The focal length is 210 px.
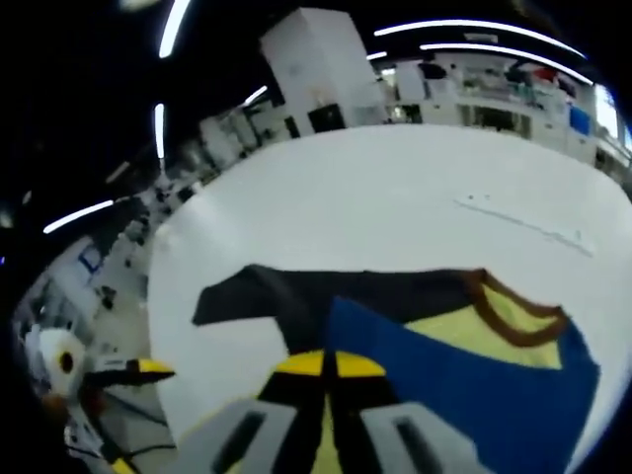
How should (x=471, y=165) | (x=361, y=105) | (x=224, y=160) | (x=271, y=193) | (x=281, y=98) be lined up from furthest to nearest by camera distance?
(x=224, y=160) > (x=281, y=98) > (x=361, y=105) > (x=271, y=193) > (x=471, y=165)

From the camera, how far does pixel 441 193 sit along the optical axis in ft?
1.086

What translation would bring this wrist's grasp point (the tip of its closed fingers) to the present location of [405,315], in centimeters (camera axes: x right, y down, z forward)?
(7.2, 0.7, 7.1)

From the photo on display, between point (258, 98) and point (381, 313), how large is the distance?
609.8cm

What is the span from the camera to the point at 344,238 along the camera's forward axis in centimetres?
32.8

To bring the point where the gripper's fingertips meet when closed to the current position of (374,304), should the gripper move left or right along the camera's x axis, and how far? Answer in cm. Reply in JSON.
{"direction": "right", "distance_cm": 4.4}

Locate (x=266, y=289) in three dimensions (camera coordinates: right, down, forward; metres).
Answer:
(-0.087, 0.051, 0.297)

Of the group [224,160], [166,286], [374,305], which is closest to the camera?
[374,305]

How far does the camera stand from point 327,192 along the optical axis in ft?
1.543

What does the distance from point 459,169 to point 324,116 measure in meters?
2.261

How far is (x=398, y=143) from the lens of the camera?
59.8cm

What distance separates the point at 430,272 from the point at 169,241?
3.098 feet

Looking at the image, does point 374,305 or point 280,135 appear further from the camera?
point 280,135

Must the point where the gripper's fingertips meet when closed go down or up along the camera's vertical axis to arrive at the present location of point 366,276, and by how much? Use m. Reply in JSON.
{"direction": "up", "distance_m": 0.030}

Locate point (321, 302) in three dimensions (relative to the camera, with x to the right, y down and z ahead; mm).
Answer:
(-4, 56, 245)

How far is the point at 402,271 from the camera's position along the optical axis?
0.244 m

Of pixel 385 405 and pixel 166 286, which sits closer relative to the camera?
pixel 385 405

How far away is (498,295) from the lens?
0.161m

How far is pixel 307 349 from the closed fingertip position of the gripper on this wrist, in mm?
96

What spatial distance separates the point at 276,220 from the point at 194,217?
588mm

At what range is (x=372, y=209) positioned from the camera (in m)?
0.358

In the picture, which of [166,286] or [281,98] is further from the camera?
[281,98]

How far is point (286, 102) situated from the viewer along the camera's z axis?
7.800ft

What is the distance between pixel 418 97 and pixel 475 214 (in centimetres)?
213.8

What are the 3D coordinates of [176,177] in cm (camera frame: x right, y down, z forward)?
(-375.7, -199.1, 398.7)

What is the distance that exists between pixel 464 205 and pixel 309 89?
8.986 ft

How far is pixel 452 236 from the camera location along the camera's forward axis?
25.3cm
